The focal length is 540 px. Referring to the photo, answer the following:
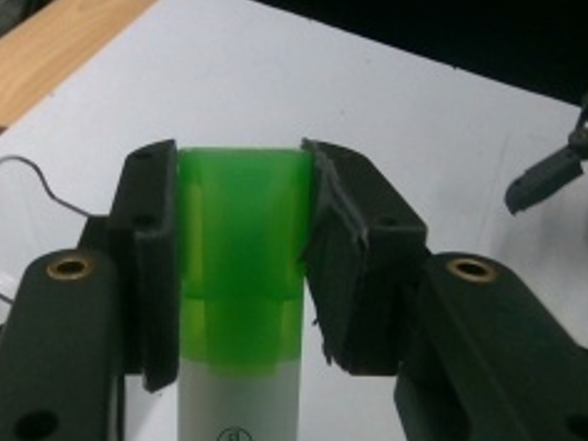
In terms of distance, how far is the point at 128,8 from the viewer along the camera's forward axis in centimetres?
49.0

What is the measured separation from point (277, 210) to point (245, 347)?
1.11 inches

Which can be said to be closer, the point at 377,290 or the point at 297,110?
the point at 377,290

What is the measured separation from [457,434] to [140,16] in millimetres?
454

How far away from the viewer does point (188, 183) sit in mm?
101

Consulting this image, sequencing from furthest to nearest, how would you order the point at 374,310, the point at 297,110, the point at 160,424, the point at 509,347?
the point at 297,110
the point at 160,424
the point at 374,310
the point at 509,347

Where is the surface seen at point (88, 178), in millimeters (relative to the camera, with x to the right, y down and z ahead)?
(-128, -27, 322)

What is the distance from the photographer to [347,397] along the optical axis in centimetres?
25.9

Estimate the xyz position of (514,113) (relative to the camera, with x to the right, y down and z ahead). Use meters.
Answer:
(0.165, -0.081, 0.446)

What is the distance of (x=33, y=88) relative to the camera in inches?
15.75

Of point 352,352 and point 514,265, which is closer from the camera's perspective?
point 352,352

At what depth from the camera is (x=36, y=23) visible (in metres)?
0.46

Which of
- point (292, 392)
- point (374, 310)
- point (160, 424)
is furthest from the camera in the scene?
point (160, 424)

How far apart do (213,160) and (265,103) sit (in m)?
0.31

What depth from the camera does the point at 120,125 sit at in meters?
0.36

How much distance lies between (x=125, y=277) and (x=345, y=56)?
16.27 inches

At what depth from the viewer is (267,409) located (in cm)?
11.0

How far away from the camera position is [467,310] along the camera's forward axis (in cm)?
7.5

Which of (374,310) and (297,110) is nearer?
(374,310)

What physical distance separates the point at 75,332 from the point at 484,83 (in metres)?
0.46

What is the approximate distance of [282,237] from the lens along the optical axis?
0.345ft

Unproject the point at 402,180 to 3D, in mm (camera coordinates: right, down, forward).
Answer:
(69, -26, 370)

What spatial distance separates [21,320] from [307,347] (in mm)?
220
